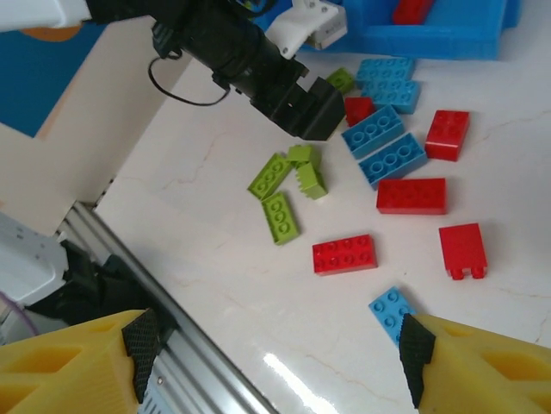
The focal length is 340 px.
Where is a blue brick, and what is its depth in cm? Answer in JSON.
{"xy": [381, 127], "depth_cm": 37.4}
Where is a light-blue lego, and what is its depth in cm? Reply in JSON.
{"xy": [389, 308], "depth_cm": 31.0}
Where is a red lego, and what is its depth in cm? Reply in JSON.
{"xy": [463, 252], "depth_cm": 28.4}
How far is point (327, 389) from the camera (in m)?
0.331
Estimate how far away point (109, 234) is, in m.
0.602
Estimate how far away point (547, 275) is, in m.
0.275
